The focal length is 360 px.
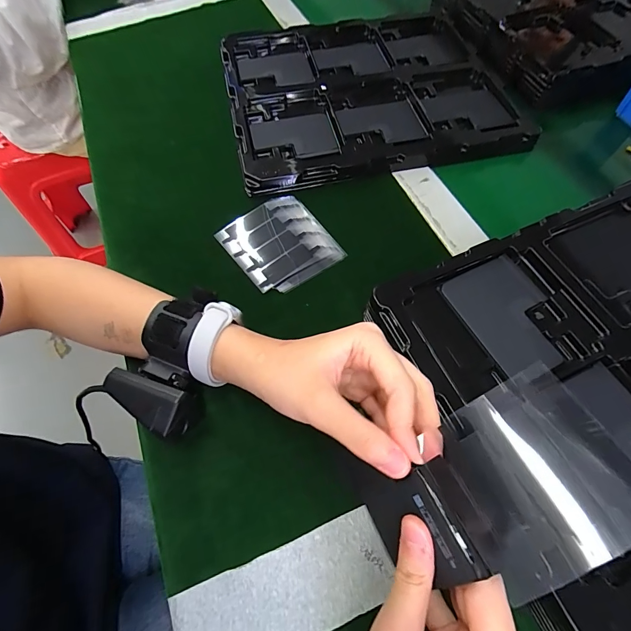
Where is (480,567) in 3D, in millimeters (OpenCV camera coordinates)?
(70, 107, 159)

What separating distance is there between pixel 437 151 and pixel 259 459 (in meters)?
0.350

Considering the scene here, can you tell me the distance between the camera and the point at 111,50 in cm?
52.3

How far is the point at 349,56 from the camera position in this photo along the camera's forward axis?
1.556ft

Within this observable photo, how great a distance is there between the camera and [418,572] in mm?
174

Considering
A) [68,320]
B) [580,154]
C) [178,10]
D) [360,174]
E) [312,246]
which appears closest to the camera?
[68,320]

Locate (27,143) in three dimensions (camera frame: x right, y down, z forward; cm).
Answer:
(-62.3, -37.4, 75.8)

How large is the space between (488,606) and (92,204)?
1.558m

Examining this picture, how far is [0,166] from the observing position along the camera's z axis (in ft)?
2.665

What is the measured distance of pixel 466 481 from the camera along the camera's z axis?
0.175 meters

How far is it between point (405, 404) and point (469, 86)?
17.66 inches

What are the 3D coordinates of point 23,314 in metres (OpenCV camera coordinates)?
(-0.227, -0.002, 0.276)

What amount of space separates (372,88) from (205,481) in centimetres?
46.2

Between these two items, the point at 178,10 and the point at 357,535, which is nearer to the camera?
the point at 357,535

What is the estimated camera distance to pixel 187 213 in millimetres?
376

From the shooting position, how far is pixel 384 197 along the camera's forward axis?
395 millimetres

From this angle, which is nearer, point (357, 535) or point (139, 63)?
point (357, 535)

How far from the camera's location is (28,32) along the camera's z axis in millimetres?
531

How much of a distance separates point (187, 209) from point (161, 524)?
0.950ft

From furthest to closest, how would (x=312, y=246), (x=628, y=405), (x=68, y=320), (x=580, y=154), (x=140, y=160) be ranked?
(x=580, y=154) > (x=140, y=160) > (x=312, y=246) > (x=68, y=320) > (x=628, y=405)

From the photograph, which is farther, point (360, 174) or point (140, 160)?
point (140, 160)

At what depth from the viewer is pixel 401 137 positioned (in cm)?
39.7

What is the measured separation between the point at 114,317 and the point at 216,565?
0.183 metres
